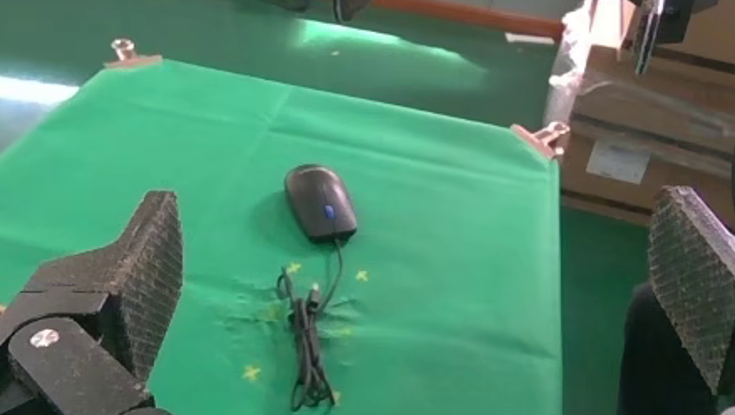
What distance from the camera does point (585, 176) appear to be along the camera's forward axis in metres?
1.997

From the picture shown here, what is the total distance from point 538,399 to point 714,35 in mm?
1386

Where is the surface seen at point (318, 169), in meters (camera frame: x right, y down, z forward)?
(-0.050, -0.039, 0.751)

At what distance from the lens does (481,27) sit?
10.239ft

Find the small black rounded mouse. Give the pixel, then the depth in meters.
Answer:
(320, 203), 0.717 meters

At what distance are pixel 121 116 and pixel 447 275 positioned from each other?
43.3 centimetres

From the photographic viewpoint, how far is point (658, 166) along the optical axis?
191.5 centimetres

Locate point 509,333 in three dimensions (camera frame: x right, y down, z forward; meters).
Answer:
(0.122, 0.108, 0.628)

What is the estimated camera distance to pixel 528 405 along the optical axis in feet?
1.865

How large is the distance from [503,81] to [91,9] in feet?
5.623

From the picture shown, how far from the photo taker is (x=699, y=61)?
5.601ft

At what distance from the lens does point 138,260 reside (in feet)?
0.426

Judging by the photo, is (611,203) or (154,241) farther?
(611,203)

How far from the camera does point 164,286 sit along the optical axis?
14.5 cm

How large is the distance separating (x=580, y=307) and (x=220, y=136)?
4.074 ft

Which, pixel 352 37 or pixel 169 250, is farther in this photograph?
pixel 352 37

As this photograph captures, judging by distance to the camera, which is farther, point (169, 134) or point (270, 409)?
point (169, 134)

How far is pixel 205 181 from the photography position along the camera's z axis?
762 mm
